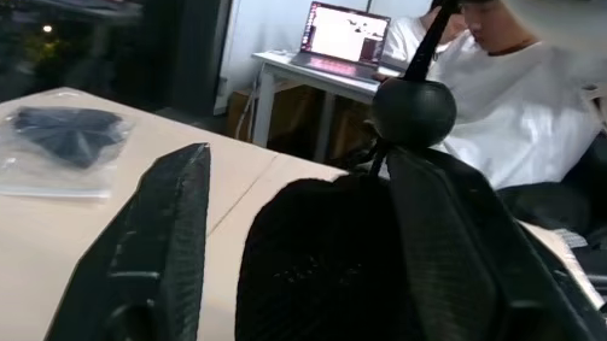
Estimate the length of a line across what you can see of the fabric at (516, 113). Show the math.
Real size ≈ 27.0 cm
Opposite edges: (511, 54), (522, 184)
Size in pixels = √((522 - 511)² + (184 - 54)²) = 130 px
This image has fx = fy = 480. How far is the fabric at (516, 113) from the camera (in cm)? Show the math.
Depth = focal length · real size / size in pixels = 480 · 27.0 / 130 = 99.7 cm
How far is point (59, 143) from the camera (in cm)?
61.0
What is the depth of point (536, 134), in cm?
95.8
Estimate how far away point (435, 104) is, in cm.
11.2
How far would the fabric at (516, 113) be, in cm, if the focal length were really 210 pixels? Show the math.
Depth = focal length · real size / size in pixels = 210 · 27.0 / 130 = 43.6 cm
